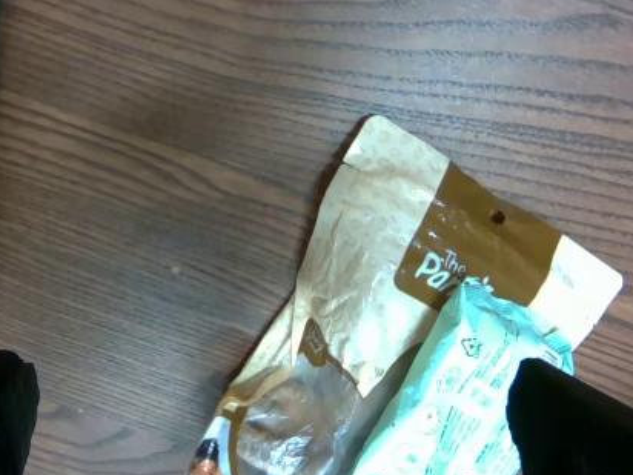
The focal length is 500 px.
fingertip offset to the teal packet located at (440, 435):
Right 7.6cm, down 11.2cm, forward 7.8cm.
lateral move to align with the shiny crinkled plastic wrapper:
Right 6.6cm.
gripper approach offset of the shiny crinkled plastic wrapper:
12.1cm.
